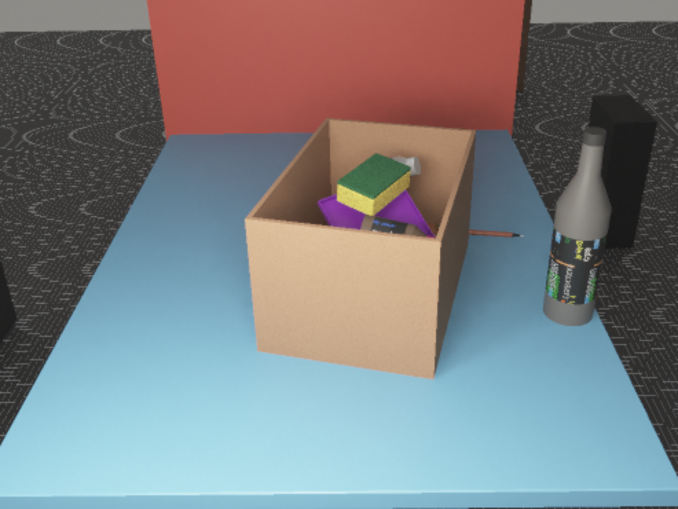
the bottle located at (579, 238) range from camera	1.07 m
the spot at (193, 299)/the spot at (54, 339) farther from lens	The spot at (54, 339)
lens-to-sponge located at (373, 183) distance	1.15 m
farther-by the spot at (612, 323) vs the spot at (432, 110)	0.55 m
the spot at (54, 314) or the spot at (559, 285) in front	The spot at (559, 285)
lens-to-spot at (636, 179) distance	2.60 m
